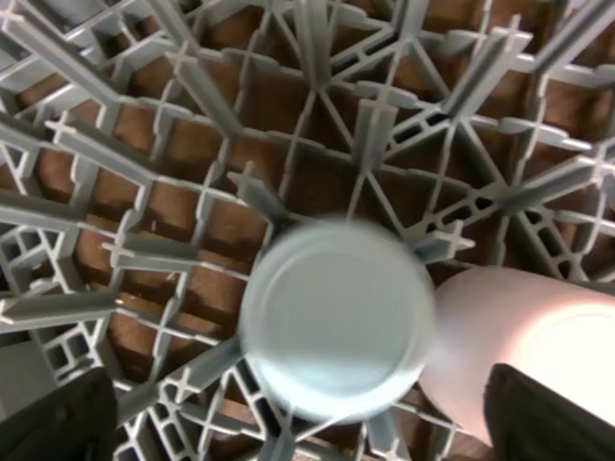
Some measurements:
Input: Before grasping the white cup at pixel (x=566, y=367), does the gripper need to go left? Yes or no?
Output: no
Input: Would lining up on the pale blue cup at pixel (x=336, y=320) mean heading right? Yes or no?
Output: yes
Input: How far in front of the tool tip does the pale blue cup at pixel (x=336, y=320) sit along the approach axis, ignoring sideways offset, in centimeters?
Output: 4.0cm
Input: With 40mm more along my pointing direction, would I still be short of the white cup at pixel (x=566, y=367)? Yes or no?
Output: no
